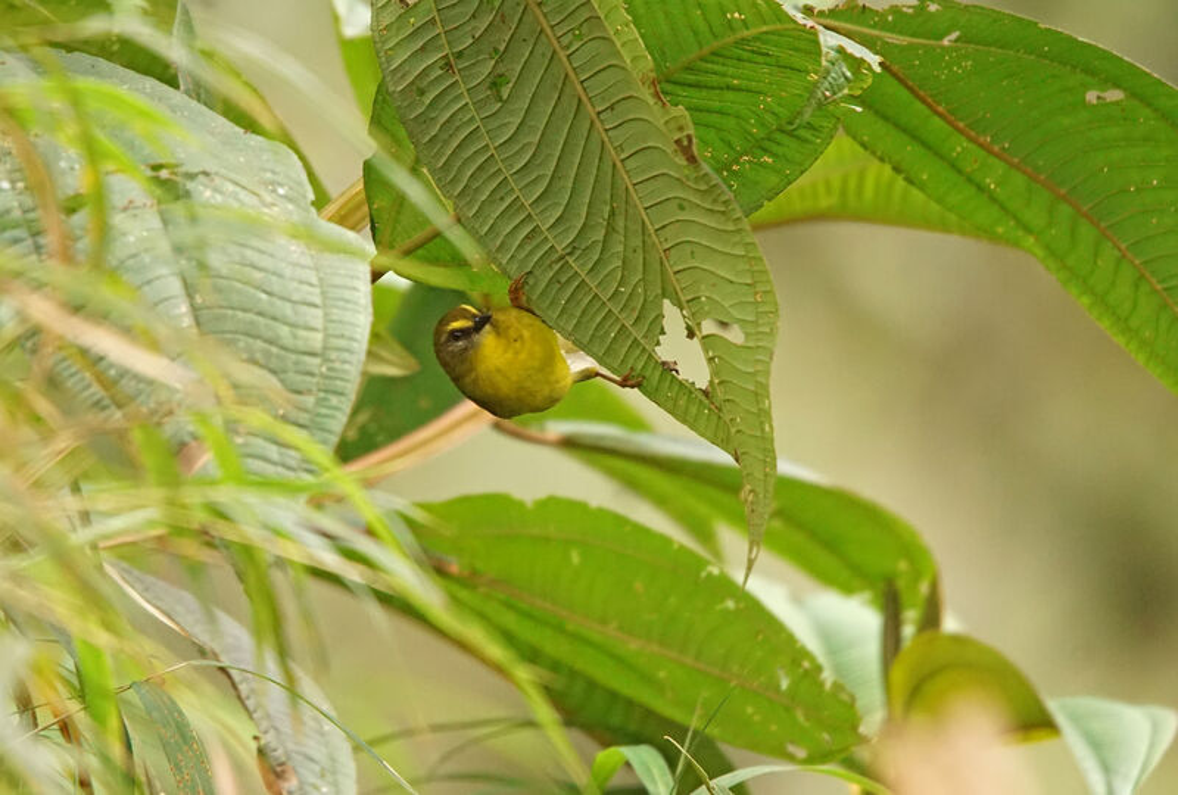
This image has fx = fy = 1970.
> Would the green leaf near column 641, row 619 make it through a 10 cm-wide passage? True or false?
true
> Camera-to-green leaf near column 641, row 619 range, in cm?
About 66.5 cm.
